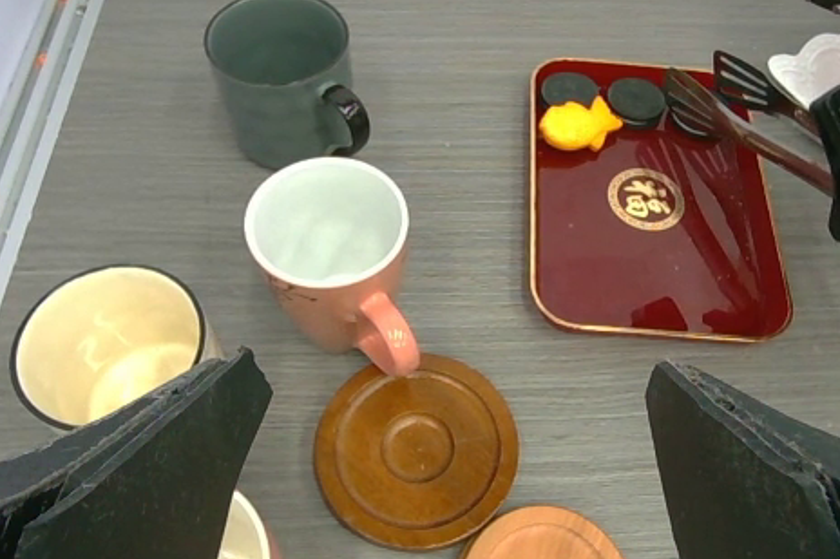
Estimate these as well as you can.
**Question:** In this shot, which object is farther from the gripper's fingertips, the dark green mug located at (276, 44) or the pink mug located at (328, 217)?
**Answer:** the dark green mug

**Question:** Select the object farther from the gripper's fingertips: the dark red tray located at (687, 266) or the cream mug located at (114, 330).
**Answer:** the dark red tray

